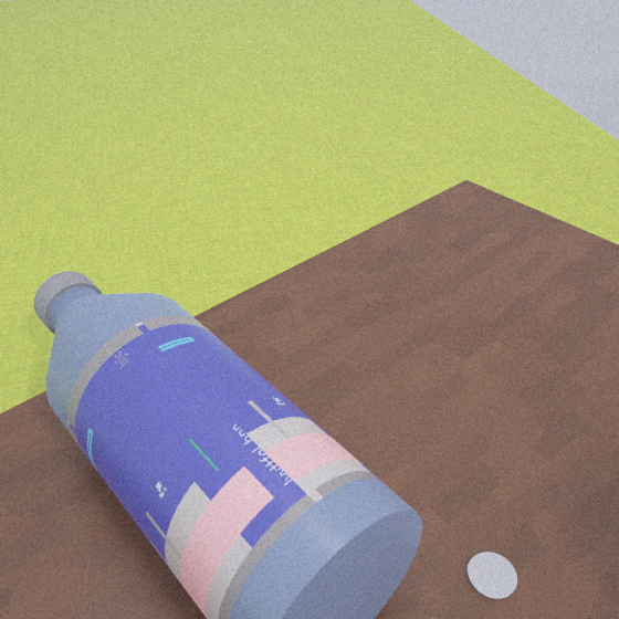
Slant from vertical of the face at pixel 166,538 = 16°
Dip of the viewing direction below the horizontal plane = 39°
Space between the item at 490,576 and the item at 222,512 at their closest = 3.0 cm
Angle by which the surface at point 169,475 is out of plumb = 45°
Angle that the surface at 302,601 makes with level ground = 90°
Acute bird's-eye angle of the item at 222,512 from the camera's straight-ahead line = 41°
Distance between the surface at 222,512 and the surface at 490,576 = 11.2 cm
